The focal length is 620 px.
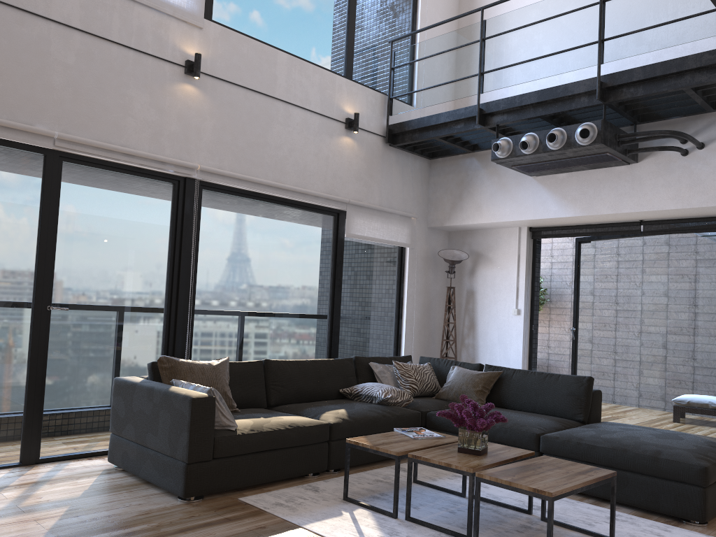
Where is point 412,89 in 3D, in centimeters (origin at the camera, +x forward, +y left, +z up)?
(611, -53, 186)

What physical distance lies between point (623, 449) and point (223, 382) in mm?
2561

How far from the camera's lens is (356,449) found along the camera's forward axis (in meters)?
4.26

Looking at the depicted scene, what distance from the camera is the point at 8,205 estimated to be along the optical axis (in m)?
3.90

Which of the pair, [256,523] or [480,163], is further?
[480,163]

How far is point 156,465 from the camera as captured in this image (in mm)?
3582

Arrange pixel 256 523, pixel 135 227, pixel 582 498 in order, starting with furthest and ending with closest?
1. pixel 135 227
2. pixel 582 498
3. pixel 256 523

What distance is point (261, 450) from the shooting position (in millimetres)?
3718

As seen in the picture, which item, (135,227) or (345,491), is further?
(135,227)

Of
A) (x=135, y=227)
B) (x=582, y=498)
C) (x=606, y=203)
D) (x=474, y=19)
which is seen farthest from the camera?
(x=474, y=19)

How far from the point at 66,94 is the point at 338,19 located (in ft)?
9.31

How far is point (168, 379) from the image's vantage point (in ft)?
13.0

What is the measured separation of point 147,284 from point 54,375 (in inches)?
34.6

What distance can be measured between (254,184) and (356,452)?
232 cm

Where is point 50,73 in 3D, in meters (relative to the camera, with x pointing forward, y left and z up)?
(4.01, 1.99, 1.32)

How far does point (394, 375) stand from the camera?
535cm

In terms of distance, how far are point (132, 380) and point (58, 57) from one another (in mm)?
2159

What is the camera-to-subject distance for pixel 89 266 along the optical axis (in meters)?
4.27

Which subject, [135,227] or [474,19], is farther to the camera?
[474,19]

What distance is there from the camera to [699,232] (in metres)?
5.30

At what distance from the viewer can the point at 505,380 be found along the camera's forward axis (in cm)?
514

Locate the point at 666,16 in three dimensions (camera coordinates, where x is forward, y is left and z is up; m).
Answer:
(4.45, -2.22, 1.88)

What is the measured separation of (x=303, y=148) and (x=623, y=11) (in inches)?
109
